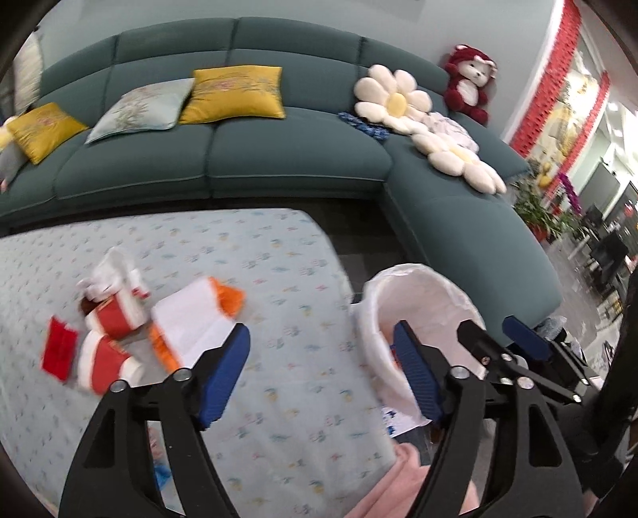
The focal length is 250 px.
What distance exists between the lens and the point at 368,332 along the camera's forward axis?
0.317 meters

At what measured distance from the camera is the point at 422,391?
8.0cm

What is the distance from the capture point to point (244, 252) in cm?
40.0

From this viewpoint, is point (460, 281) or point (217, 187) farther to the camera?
point (217, 187)

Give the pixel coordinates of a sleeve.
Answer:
[398, 481]

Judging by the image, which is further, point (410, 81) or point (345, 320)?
point (410, 81)

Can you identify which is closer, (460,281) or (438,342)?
(438,342)

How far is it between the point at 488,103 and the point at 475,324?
1.963 metres

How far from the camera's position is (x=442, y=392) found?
0.070 meters

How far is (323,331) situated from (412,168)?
78.0 centimetres

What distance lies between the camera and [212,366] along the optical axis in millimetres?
85

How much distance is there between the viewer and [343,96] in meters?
1.109

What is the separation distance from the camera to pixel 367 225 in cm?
120.7

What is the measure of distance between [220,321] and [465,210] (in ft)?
2.649

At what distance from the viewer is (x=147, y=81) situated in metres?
0.756

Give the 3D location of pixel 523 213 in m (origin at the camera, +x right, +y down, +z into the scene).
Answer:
(1.457, -0.328, 1.287)

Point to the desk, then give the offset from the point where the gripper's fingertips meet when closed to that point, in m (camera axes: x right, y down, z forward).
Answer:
[278,279], offset (-0.064, -0.004, 0.251)

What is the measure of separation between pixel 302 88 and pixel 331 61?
0.262 metres

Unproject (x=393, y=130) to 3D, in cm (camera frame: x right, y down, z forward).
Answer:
(38.0, -66.2, 110.4)

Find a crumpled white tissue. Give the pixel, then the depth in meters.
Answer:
[109,271], 0.246 meters
